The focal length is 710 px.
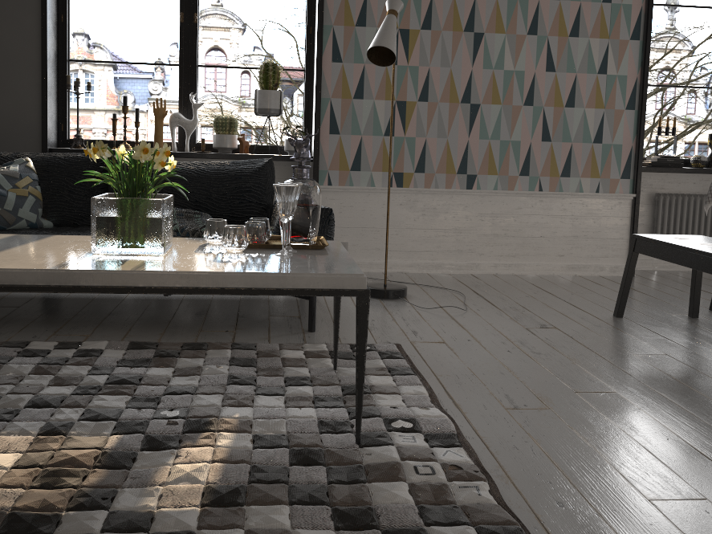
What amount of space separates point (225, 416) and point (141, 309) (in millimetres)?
1603

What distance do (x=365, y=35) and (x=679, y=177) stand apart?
8.76 feet

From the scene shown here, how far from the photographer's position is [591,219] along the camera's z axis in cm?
513

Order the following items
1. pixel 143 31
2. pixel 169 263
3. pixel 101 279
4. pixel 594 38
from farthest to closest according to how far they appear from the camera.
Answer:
pixel 143 31
pixel 594 38
pixel 169 263
pixel 101 279

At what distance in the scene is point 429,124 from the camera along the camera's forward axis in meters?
4.88

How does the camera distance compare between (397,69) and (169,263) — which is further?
(397,69)

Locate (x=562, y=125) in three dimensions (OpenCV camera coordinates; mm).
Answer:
(1457, -999, 4998)

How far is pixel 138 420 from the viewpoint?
215 centimetres

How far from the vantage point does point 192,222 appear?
3.37m

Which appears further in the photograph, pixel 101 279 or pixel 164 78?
pixel 164 78

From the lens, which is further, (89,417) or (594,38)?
(594,38)

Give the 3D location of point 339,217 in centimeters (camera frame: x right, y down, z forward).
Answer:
(-12, -35, 491)

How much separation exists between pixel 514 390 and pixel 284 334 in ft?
3.63

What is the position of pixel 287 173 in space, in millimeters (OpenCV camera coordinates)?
(-495, -680, 5099)

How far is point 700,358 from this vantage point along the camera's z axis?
3152 millimetres

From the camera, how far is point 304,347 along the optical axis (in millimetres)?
3021

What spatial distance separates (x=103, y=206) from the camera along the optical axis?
2116mm

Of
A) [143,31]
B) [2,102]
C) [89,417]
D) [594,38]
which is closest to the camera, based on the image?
[89,417]

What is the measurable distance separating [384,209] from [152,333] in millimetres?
2182

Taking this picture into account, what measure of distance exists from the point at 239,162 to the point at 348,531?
8.31ft

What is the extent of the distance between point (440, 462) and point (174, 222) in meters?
1.88

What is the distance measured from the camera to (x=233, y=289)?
1928 mm

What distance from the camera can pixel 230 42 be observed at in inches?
1337
